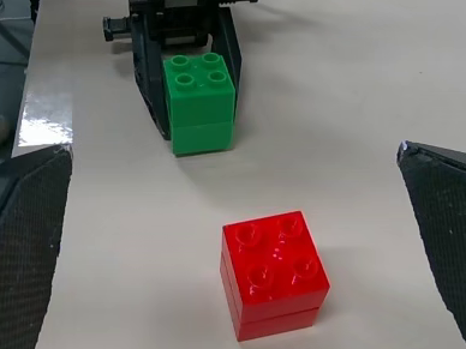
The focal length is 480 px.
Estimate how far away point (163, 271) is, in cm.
20.3
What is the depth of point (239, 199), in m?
0.228
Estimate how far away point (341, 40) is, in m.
0.311
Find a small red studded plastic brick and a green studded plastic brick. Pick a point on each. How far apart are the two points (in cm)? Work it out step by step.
Small red studded plastic brick: pixel (275, 271), depth ≈ 16.0 cm
Green studded plastic brick: pixel (201, 89), depth ≈ 21.8 cm
Gap in the image plane ≈ 6.9 cm
Depth gap = 21.8 - 16.0 = 5.8 cm
Total distance = sqrt(gap in the image plane^2 + depth gap^2) = sqrt(6.9^2 + 5.8^2) = 9.0 cm
